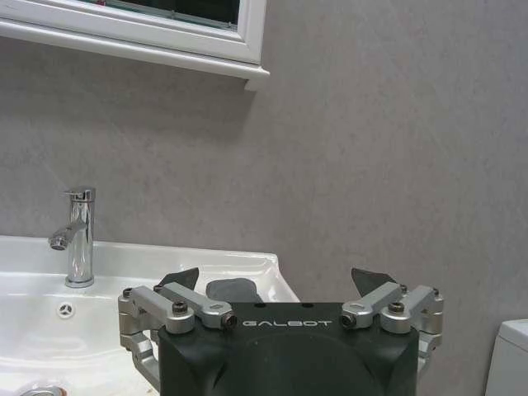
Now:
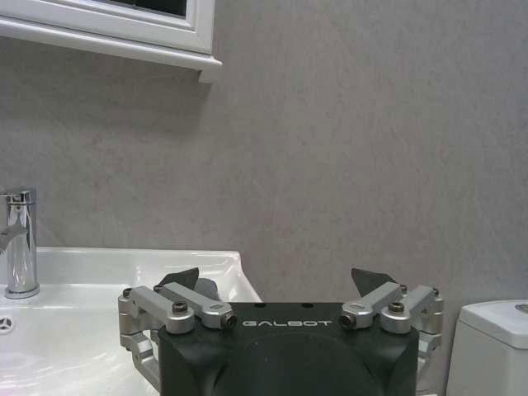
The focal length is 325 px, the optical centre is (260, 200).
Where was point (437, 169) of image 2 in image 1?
[479, 179]
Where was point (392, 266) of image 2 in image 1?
[428, 276]
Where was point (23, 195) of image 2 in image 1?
[85, 194]
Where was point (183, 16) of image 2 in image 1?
[235, 29]
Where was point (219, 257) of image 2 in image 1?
[258, 259]
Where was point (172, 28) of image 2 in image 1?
[224, 40]
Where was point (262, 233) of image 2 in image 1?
[300, 237]
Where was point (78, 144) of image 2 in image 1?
[132, 147]
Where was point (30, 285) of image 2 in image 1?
[86, 275]
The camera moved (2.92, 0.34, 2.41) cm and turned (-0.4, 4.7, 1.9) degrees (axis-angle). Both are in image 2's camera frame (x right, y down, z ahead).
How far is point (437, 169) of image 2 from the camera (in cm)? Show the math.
Match in image 1: (479, 179)
Lens distortion: small
Corrected for the turn = (479, 179) rotated by (0.4, -4.7, -1.9) degrees = (441, 171)
Parallax in x = 441 − 437 = 4 px, too small to triangulate
Estimated depth ≈ 88.4 cm
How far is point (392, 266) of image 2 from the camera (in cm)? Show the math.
Match in image 1: (428, 276)
Lens distortion: small
Corrected for the turn = (428, 276) rotated by (0.4, -4.7, -1.9) degrees = (398, 266)
Parallax in x = 398 − 392 = 6 px, too small to triangulate
Estimated depth ≈ 87.5 cm
